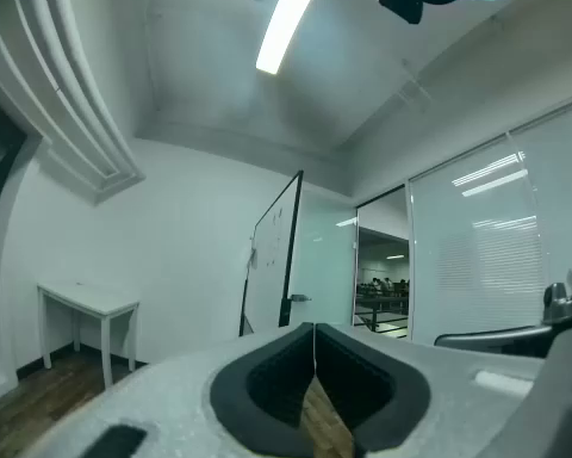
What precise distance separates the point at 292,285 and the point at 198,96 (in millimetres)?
3022

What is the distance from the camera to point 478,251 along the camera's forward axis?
1.04 metres

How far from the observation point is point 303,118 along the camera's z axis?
8.856 feet

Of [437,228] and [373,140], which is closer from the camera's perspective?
[437,228]

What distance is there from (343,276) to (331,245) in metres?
0.47

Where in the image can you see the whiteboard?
(271,249)

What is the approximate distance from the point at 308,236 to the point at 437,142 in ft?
6.88

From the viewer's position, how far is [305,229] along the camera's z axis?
2343 mm

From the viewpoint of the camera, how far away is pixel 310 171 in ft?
9.07

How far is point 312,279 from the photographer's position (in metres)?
2.20

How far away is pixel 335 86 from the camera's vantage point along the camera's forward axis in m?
2.12

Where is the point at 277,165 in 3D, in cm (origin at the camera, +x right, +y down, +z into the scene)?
(-14.4, -94.3, 261.0)

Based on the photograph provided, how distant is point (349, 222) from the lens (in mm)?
2585

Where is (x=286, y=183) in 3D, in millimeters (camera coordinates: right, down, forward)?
(1, -636, 2468)

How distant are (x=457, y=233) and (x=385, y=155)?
5.485 ft

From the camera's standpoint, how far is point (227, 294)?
74.91 inches

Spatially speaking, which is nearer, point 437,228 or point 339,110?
point 437,228

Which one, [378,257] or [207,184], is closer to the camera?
[207,184]
